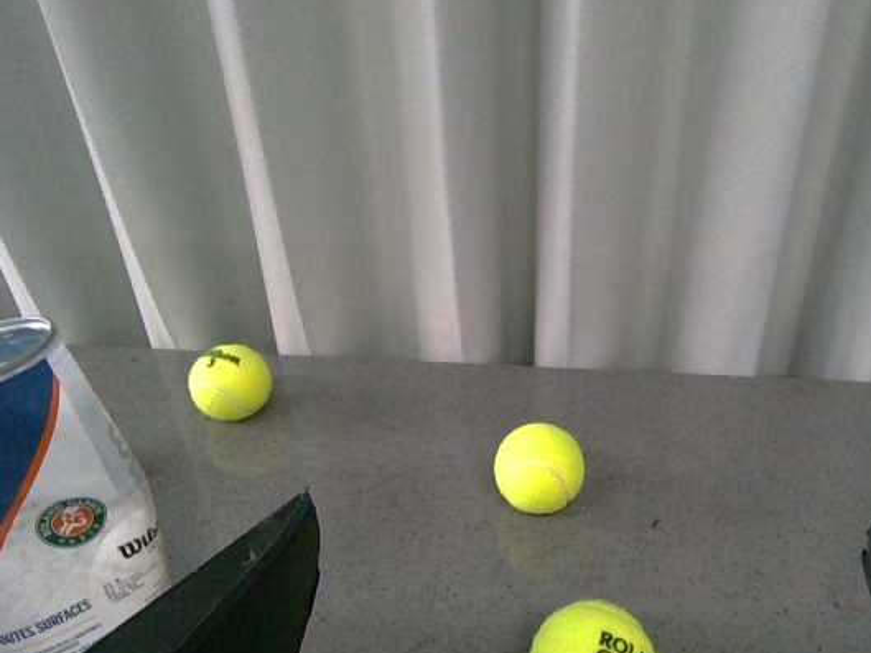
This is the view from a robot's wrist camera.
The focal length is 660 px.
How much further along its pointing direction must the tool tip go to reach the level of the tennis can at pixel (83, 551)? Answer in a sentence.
Measured along the approach axis, the fingertips are short of the tennis can at pixel (83, 551) by 12.3 centimeters.

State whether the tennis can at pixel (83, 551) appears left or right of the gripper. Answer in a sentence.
The side of the gripper that the tennis can at pixel (83, 551) is on is the left.

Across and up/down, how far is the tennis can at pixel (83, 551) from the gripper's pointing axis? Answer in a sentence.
The alignment correction needed for the tennis can at pixel (83, 551) in the gripper frame is 19.6 centimeters to the left and 13.5 centimeters down.

